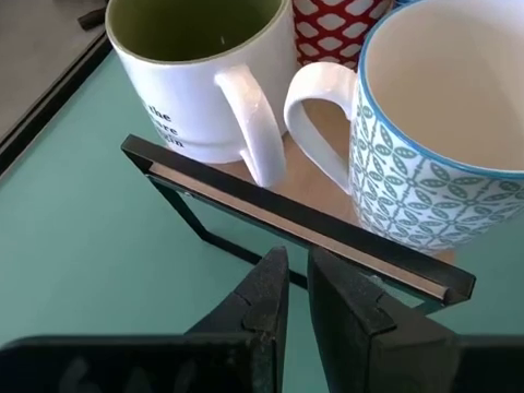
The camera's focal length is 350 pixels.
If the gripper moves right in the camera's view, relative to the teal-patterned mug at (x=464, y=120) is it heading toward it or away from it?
toward it
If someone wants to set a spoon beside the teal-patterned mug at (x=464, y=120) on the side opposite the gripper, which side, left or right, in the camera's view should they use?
right
